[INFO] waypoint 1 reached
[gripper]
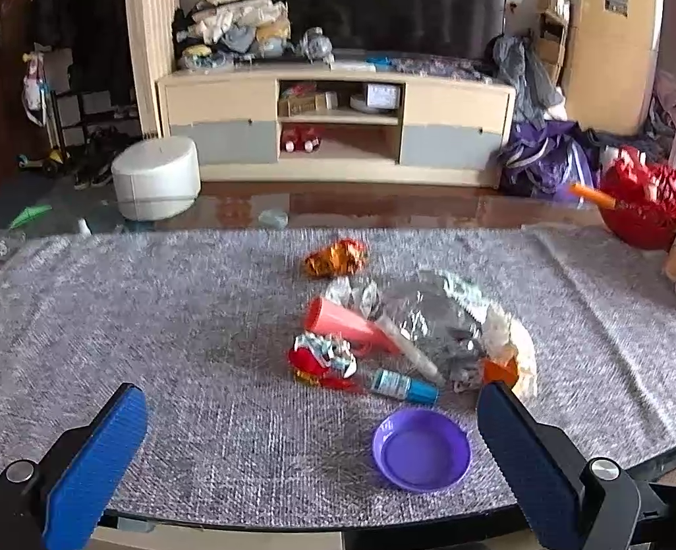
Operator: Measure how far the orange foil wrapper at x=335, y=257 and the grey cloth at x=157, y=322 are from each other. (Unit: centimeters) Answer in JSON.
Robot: {"value_cm": 20.7}
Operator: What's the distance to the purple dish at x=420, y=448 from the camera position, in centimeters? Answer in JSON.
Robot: {"value_cm": 29.7}
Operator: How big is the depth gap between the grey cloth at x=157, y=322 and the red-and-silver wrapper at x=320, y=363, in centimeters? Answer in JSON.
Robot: {"value_cm": 6.8}
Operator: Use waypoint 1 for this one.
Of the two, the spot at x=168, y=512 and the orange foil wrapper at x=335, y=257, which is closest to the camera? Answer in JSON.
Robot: {"value": "spot at x=168, y=512"}
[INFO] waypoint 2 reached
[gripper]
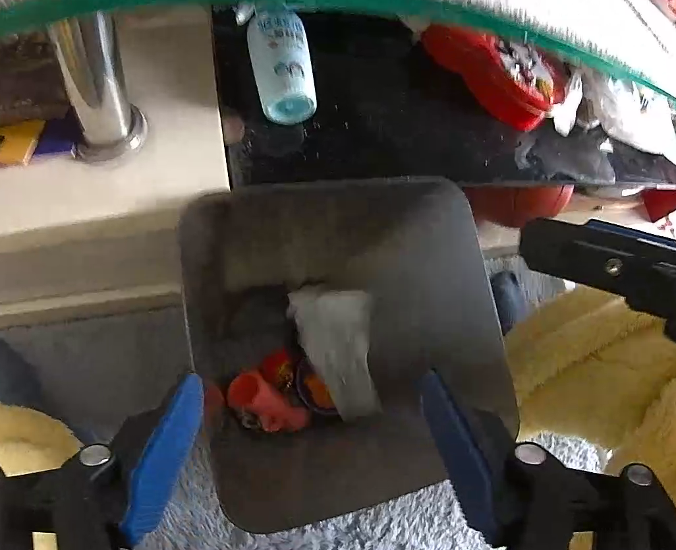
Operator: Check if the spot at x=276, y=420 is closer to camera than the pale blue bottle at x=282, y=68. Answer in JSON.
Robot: {"value": true}
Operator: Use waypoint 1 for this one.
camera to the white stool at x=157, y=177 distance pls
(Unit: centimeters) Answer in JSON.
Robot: {"value_cm": 119.5}
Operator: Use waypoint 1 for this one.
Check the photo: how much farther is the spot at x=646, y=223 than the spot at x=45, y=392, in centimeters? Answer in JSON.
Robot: {"value_cm": 21.5}
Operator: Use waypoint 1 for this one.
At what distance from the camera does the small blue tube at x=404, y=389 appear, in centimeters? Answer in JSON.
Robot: {"value_cm": 32.9}
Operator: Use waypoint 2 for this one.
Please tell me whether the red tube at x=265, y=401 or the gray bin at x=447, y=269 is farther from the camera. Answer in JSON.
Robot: {"value": "gray bin"}
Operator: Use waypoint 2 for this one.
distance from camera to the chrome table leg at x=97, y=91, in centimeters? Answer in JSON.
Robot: {"value_cm": 17.7}
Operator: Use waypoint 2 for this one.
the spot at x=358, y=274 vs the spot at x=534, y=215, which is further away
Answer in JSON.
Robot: {"value": "spot at x=534, y=215"}
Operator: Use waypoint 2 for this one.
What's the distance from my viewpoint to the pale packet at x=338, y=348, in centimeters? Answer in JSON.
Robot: {"value_cm": 22.2}
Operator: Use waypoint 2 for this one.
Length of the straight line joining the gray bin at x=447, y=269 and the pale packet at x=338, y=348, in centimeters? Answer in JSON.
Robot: {"value_cm": 8.9}
